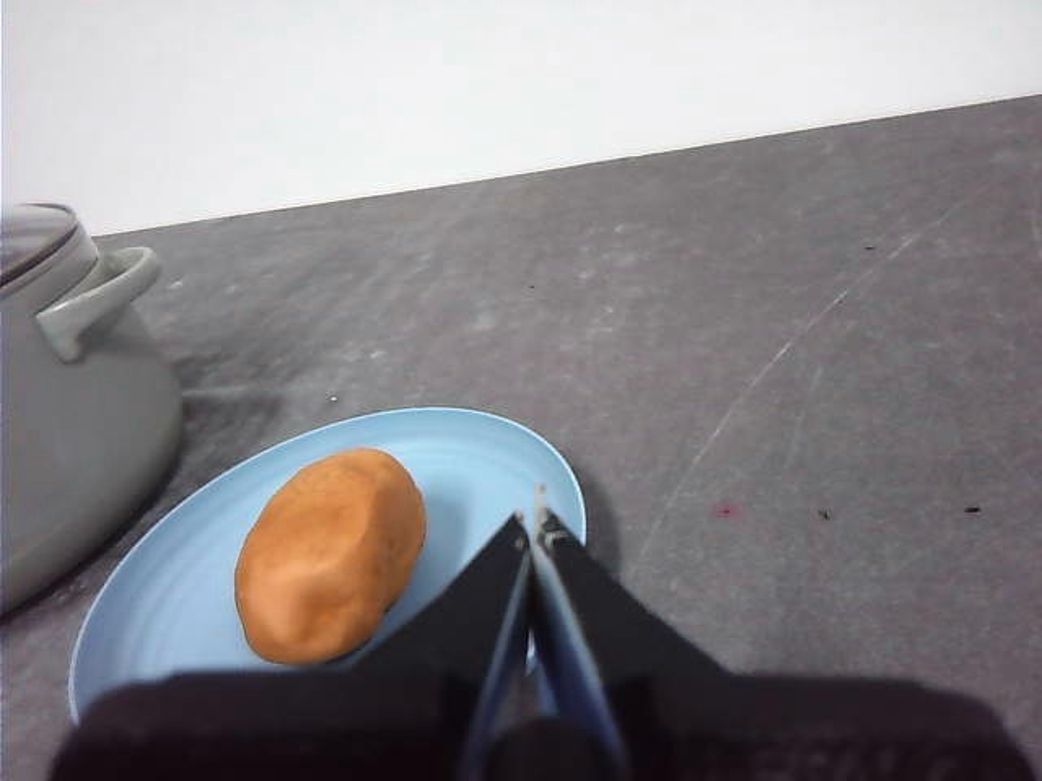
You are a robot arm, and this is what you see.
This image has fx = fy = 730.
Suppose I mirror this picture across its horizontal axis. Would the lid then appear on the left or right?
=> left
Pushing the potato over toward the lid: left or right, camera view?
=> left
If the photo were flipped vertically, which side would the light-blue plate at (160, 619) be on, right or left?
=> left
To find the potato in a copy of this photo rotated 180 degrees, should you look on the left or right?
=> right
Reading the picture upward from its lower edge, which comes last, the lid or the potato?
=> the lid
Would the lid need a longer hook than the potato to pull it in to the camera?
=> yes
